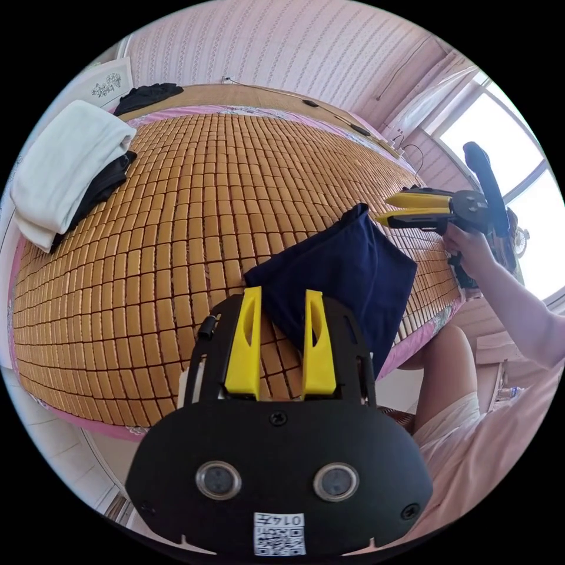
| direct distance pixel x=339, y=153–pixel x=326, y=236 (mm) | 543 |
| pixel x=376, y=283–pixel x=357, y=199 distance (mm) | 292 |
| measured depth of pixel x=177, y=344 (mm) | 201 |
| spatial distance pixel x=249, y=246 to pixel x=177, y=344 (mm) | 195 |
